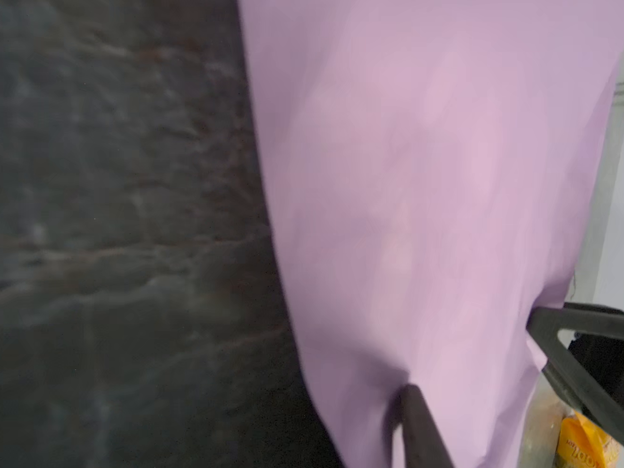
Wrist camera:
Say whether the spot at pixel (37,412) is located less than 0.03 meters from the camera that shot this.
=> no
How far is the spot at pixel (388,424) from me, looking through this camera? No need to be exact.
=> 0.09 meters
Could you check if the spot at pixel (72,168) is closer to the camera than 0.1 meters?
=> yes
